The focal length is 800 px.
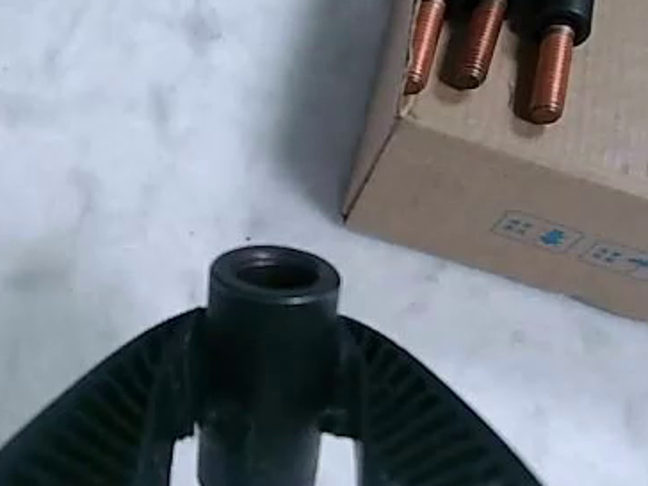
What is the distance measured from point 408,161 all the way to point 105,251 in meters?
0.077

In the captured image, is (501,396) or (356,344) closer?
(356,344)

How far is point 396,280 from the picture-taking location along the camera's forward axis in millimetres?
208

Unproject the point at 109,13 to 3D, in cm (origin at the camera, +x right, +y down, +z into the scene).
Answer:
(-6.1, -6.5, 22.6)

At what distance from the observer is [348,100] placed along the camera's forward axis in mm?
229

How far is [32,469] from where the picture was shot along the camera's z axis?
94mm

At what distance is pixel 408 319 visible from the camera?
0.669 feet

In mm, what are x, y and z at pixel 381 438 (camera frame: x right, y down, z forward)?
(7, 25, 103)

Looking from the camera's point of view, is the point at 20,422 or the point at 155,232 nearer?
the point at 20,422

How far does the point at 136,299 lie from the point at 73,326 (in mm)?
15

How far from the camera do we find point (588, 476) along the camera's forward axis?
0.196 m

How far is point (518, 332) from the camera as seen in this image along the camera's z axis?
0.685 feet

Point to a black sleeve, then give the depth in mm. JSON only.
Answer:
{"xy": [267, 397], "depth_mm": 121}

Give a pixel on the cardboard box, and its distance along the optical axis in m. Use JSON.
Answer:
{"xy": [561, 235], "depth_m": 0.189}

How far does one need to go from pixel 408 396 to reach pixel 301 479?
1.15 inches

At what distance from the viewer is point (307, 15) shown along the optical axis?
0.784 ft

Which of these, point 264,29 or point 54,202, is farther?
point 264,29

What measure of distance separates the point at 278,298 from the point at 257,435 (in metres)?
0.023

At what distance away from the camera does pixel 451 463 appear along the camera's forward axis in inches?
3.86
